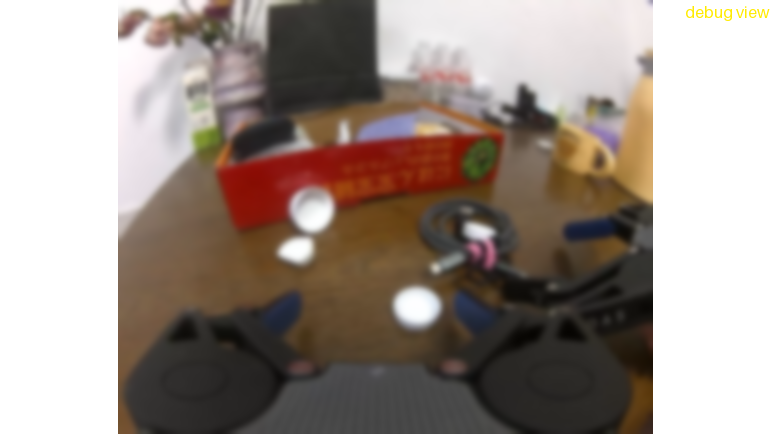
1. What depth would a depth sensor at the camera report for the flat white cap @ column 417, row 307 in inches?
~6.1 in
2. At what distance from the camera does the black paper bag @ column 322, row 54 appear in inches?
~19.3 in
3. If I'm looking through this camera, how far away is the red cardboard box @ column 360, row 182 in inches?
~10.0 in
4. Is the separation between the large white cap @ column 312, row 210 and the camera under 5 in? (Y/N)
N
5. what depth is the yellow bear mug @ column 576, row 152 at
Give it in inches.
~14.7 in
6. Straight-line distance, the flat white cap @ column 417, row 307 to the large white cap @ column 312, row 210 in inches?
~5.2 in
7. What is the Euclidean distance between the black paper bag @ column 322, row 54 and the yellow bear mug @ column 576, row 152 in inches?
~22.1 in
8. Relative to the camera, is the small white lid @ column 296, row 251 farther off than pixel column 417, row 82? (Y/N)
N
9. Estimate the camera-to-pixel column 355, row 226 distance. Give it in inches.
~9.6 in
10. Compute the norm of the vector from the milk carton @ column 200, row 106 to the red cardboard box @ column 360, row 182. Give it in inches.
~20.5 in
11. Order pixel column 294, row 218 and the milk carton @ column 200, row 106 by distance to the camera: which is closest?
pixel column 294, row 218
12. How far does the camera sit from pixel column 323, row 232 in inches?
~9.2 in
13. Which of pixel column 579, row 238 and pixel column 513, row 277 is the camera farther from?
pixel column 579, row 238
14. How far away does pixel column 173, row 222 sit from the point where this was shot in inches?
~9.9 in
